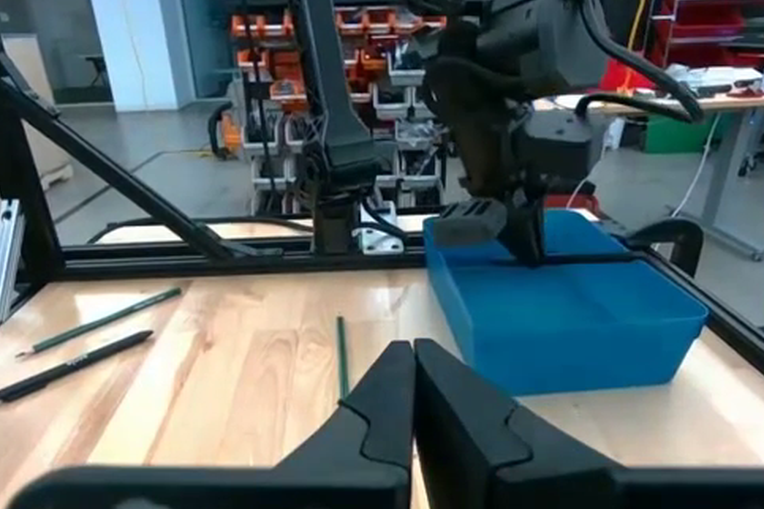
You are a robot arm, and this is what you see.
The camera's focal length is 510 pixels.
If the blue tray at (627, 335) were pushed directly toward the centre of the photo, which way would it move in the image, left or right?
left
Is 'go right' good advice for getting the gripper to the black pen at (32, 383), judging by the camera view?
no
